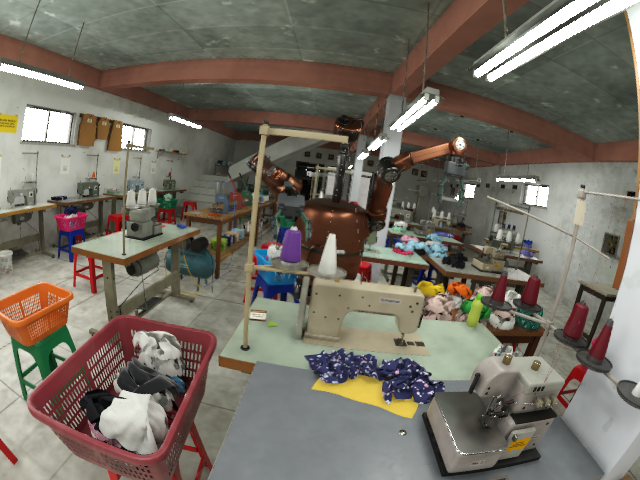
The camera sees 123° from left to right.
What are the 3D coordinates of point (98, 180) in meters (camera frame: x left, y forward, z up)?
(4.078, 4.362, 1.095)

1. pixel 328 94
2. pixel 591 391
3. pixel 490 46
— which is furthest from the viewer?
pixel 328 94

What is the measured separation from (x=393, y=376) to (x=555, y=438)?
571 mm

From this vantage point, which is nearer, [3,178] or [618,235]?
[3,178]

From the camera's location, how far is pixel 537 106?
309.0 centimetres

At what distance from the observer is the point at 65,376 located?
24.38 inches

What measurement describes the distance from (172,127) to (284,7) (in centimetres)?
570.3

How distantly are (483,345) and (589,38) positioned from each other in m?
2.535

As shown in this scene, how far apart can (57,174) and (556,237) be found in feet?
29.272

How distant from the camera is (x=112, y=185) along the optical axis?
4.807 meters

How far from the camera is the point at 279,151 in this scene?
8488mm

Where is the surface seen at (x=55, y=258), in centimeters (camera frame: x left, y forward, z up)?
(370.5, 301.3, -25.9)

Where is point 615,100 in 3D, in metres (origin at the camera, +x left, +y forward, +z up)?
(-3.342, 1.900, 1.578)

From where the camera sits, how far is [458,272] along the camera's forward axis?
2439 mm

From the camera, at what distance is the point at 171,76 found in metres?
3.583

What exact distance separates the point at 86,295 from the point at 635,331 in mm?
3777

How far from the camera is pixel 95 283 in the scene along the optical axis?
247.3 centimetres

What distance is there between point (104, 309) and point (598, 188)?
23.187 ft

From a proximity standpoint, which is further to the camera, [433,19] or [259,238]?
[259,238]

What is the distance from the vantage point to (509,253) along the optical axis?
4.009 meters

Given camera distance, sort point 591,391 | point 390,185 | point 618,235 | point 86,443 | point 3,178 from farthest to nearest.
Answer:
point 618,235
point 3,178
point 390,185
point 591,391
point 86,443

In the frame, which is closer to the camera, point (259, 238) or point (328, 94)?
point (328, 94)

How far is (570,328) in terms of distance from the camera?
63.1cm
